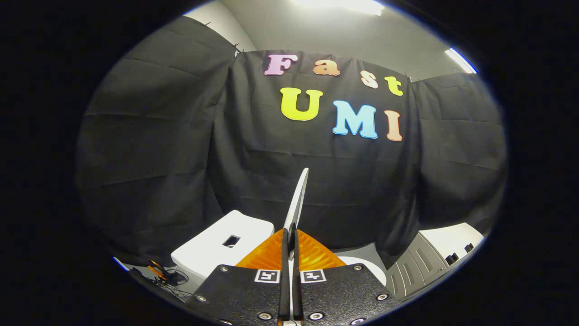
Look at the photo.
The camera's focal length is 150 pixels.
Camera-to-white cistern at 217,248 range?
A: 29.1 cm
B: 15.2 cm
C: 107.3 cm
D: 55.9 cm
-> A: 29.1 cm
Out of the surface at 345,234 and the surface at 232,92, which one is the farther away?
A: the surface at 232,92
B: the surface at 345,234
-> B: the surface at 345,234
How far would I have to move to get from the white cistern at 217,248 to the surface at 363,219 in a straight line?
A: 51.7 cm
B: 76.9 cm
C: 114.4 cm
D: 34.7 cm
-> C: 114.4 cm
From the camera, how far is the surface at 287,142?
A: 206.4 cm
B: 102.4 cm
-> B: 102.4 cm
